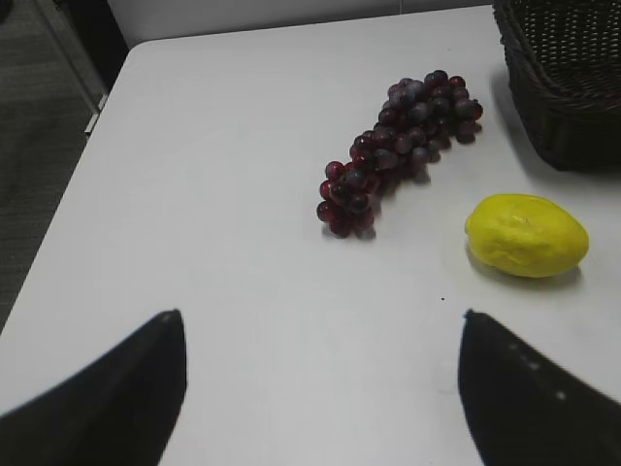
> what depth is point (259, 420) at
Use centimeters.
Around 31.9 cm.
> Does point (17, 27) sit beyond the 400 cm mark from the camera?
No.
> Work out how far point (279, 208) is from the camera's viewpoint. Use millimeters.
Around 445 mm.
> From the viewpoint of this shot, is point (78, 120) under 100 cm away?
No.
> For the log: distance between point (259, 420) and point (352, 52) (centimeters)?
Around 45.5 cm.
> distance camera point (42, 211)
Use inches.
Around 55.5 in.
